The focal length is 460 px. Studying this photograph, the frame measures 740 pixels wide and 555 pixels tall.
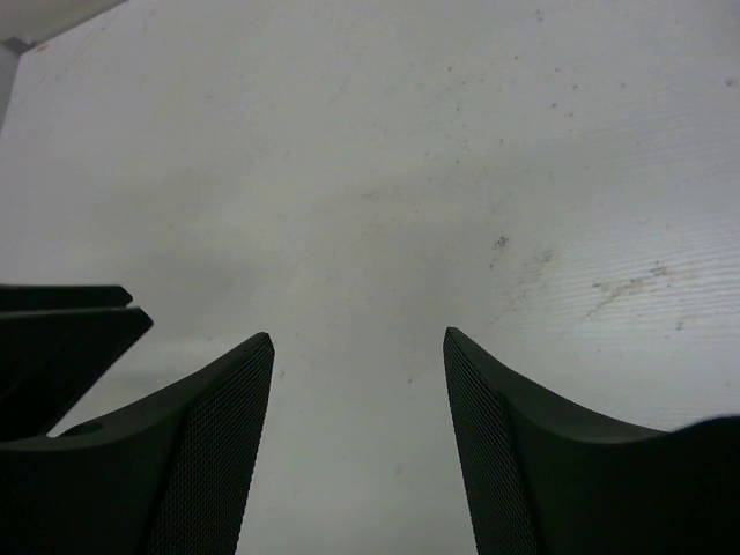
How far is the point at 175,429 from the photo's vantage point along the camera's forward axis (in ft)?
0.263

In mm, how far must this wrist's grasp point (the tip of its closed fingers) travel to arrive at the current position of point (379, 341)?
192

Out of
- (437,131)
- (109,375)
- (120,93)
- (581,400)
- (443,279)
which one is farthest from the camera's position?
(120,93)

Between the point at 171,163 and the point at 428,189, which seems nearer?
the point at 428,189

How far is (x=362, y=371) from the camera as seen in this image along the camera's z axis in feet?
1.114

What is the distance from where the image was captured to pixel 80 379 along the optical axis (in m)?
0.214

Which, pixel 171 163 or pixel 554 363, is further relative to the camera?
pixel 171 163

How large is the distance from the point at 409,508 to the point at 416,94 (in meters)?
0.319

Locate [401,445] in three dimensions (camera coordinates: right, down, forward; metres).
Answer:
(0.021, 0.113, 0.314)

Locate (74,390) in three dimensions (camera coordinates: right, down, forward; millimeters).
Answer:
(-141, 51, 213)

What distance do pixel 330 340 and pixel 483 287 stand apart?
0.125m

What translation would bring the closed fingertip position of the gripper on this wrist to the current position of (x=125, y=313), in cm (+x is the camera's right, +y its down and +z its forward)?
(-12.1, -0.3, 8.1)

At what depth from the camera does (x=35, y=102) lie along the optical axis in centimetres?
66.0

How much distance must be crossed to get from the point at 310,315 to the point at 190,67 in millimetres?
352

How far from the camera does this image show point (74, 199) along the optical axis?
1.817ft

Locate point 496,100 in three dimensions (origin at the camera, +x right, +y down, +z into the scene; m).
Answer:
(0.096, -0.140, 0.348)

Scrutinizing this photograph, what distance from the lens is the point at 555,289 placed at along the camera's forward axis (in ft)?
0.974

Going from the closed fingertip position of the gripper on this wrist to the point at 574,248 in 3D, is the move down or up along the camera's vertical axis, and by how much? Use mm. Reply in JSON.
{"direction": "up", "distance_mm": 41}

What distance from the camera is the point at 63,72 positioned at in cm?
64.6

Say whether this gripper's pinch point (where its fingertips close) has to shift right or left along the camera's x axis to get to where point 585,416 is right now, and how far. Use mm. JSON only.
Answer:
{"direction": "right", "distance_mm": 42}

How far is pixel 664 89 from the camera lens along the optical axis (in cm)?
29.9

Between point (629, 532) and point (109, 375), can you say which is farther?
point (109, 375)

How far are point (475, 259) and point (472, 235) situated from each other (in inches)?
0.74

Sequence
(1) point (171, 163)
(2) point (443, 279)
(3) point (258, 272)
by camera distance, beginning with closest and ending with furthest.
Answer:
(2) point (443, 279) → (3) point (258, 272) → (1) point (171, 163)

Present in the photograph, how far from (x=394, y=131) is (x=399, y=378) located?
0.665 ft

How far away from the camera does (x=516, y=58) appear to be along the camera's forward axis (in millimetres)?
350

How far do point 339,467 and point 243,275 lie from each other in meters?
0.186
